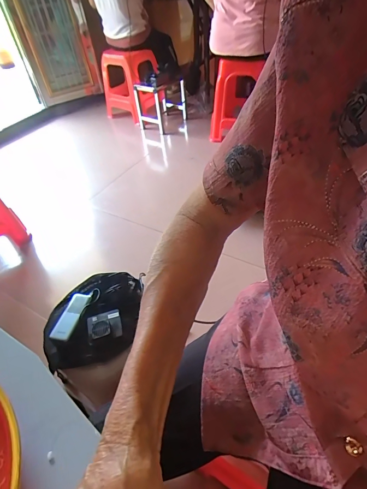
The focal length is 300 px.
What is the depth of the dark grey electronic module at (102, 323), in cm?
71.0
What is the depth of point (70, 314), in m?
0.728
